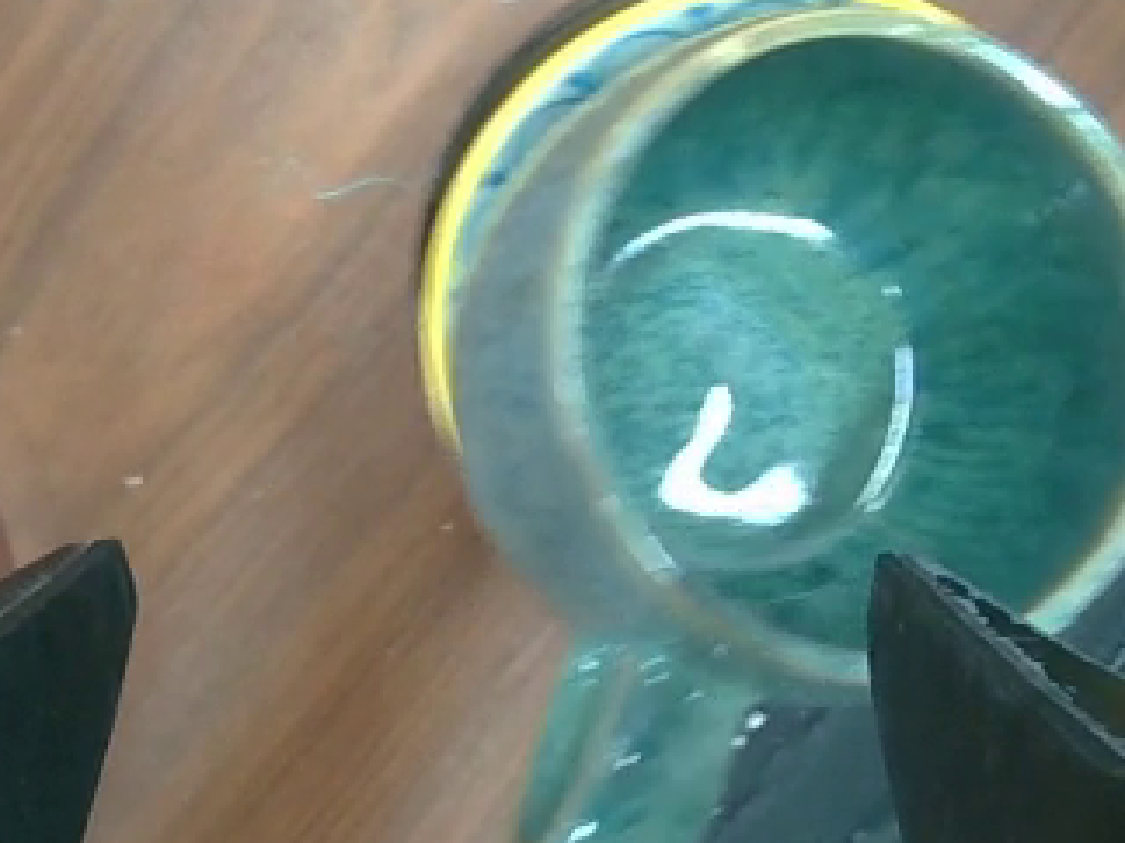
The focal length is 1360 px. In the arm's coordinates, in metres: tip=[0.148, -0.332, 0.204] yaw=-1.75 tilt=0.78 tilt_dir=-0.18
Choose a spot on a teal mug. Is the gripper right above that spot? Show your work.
Teal mug: pixel (806, 290)
Spot straight below the gripper: (509, 506)
Offset right in the image ≈ 0.054 m
Offset up in the image ≈ 0.030 m
Image right, in the arm's axes = (cos(yaw), sin(yaw)) = (cos(-1.75), sin(-1.75)) = (-0.178, -0.984)
Image up, in the arm's axes = (-sin(yaw), cos(yaw)) = (0.984, -0.178)
Move = offset right × image right + offset up × image up = 0.054 × (-0.178, -0.984) + 0.030 × (0.984, -0.178) = (0.020, -0.058) m
Target = tip + move = (0.148, -0.332) + (0.020, -0.058) = (0.168, -0.390) m
Distance to move = √(0.020² + (-0.058)²) = 0.061 m
Lined up (within 0.02 m)? 0.061 ≥ 0.02, so no
